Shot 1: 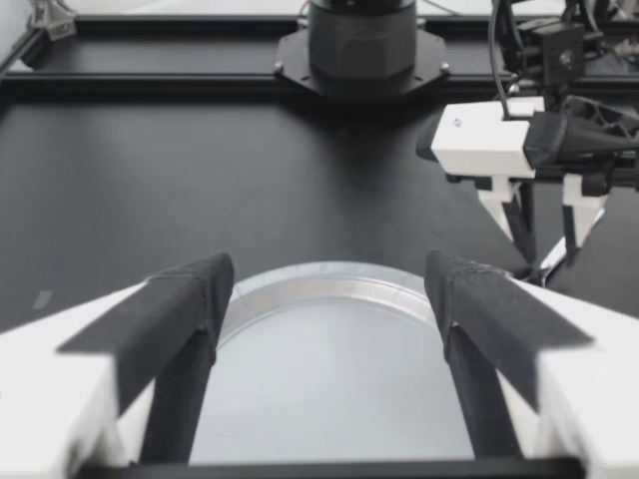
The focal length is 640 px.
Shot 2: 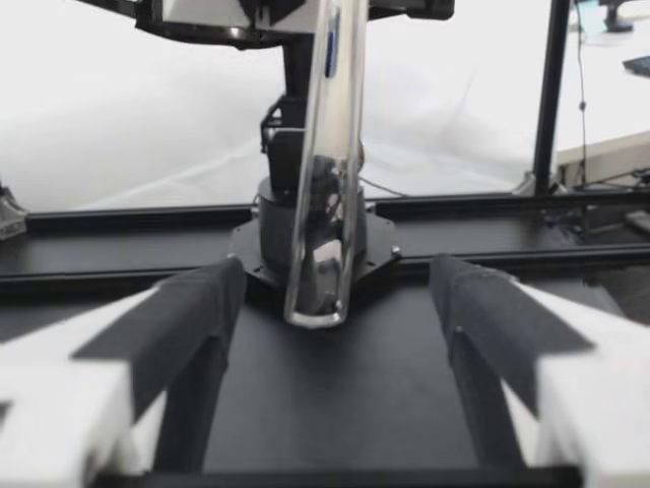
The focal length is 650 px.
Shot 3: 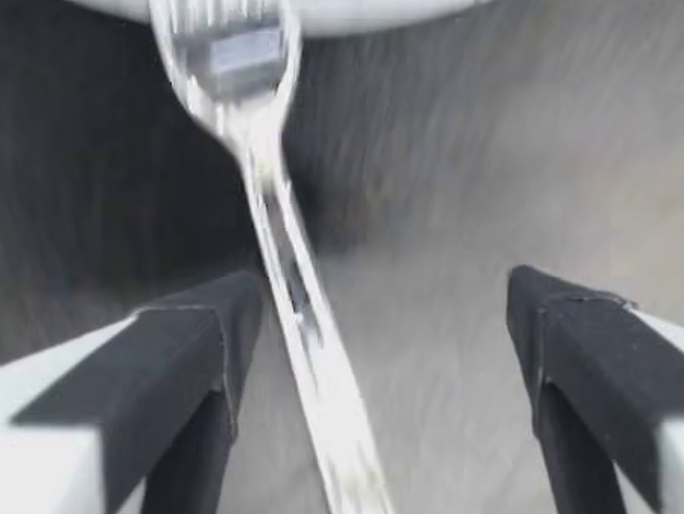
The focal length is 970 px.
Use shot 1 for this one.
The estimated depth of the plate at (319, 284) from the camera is 47.5cm.
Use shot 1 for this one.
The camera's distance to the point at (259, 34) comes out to 84.0cm.
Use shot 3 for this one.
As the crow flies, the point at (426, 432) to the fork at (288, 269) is 5.1cm.
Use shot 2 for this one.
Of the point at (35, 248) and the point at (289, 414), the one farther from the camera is the point at (35, 248).
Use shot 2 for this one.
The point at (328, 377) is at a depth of 57.9cm.
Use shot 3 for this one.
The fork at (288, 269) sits 21.7cm from the camera.
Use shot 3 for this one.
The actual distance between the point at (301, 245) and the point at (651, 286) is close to 8.4cm.
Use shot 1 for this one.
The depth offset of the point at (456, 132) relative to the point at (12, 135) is -22.8cm.
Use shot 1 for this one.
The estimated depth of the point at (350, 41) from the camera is 66.2cm.
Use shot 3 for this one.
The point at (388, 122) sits 21.2cm from the camera.
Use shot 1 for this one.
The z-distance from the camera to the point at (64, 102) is 71.7cm.
